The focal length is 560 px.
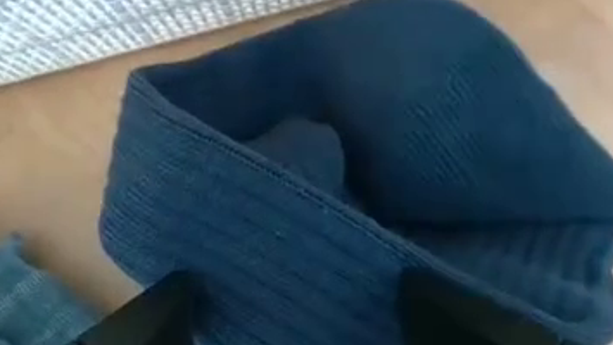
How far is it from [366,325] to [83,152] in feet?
0.351

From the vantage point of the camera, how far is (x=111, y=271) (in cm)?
15.9

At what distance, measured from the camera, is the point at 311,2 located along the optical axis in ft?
0.551

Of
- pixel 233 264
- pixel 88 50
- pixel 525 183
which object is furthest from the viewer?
pixel 88 50

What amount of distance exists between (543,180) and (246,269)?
0.225 feet

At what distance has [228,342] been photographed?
105mm

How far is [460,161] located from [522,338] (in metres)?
0.058

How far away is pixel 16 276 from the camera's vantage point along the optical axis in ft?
0.476

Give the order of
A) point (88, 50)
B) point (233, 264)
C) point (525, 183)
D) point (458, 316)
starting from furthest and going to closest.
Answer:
point (88, 50), point (525, 183), point (233, 264), point (458, 316)

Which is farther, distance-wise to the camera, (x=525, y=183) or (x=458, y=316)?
(x=525, y=183)

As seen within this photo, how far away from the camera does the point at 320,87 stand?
135mm

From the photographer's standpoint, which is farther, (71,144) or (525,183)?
(71,144)

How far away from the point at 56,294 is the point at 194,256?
6.5 cm

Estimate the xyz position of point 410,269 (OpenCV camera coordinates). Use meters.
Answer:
(0.018, 0.018, 0.103)

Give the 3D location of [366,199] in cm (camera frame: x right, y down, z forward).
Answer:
(1.4, 0.7, 13.9)

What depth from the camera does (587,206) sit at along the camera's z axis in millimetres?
128

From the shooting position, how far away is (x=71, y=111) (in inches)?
6.64

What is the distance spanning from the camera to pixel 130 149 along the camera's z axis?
0.108m

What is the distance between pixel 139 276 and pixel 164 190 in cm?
1.9

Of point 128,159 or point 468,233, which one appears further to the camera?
point 468,233

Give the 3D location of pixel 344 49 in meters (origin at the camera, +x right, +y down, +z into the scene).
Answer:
(0.008, -0.029, 0.132)

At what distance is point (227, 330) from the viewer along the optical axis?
0.105 metres
